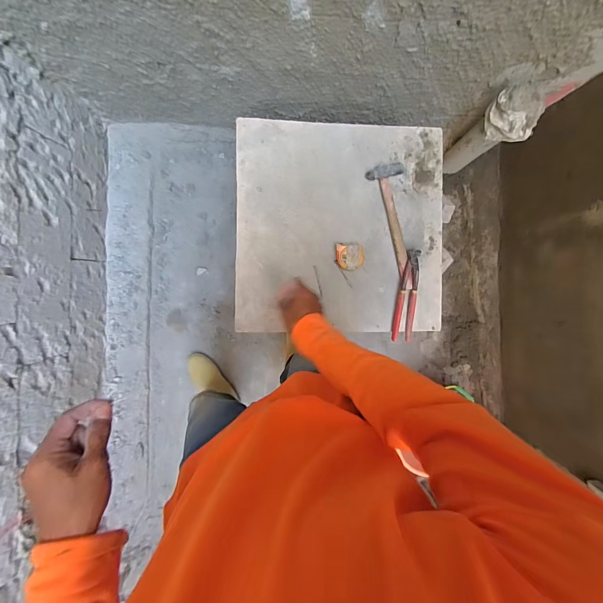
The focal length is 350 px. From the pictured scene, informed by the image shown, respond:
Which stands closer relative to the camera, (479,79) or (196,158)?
(479,79)

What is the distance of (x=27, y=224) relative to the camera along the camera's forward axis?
2.988 feet

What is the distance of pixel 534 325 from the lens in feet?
3.741

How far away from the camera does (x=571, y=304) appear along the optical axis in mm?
985

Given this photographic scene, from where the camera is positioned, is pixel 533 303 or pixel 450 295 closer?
pixel 533 303

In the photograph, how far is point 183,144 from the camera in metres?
1.268

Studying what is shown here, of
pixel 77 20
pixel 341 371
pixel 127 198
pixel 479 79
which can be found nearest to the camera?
pixel 341 371

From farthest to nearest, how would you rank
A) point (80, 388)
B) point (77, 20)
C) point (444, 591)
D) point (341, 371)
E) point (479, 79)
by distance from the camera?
point (80, 388) > point (479, 79) > point (77, 20) > point (341, 371) > point (444, 591)

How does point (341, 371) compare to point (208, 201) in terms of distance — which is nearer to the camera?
point (341, 371)

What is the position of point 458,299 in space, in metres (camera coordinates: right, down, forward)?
(0.661, -0.015, 1.396)

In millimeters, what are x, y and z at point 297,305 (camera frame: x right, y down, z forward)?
(-2, 4, 613)

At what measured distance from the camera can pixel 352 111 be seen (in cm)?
106.0

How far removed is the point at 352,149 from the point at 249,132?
0.799 feet

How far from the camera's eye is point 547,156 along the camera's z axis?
1004 millimetres

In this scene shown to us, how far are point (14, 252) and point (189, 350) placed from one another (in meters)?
0.627

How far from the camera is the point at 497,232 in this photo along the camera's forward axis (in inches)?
51.10

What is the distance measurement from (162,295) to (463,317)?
1.187 metres

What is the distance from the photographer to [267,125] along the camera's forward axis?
2.565 feet

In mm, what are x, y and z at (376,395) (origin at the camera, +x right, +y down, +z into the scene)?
(106, 125, 478)

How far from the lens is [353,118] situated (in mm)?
1090

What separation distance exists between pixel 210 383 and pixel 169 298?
34.8 cm

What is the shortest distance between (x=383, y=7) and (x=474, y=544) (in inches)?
33.55

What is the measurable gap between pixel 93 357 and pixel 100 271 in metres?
0.286
